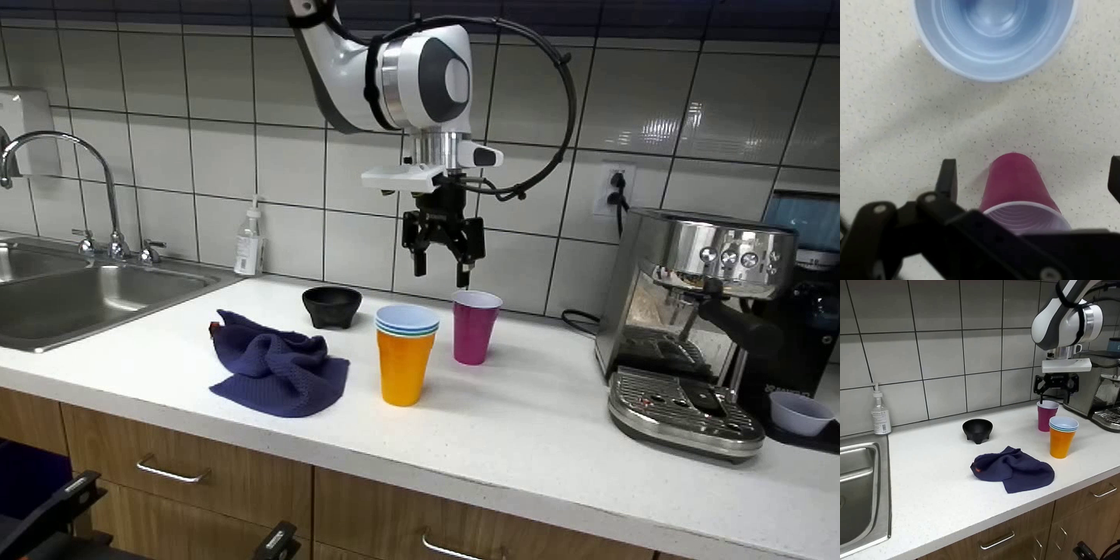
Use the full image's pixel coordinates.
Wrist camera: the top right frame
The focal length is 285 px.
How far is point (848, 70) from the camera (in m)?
0.30
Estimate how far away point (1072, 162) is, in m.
0.34
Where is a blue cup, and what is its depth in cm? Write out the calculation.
Location: (993, 70)
Endpoints: (922, 41), (1063, 41)
Size in the image = 1063 - 922 = 141 px
Real size: about 8.3 cm
Depth = focal length * real size / size in the image = 285 * 8.3 / 141 = 16.8 cm
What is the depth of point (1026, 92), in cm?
30.6
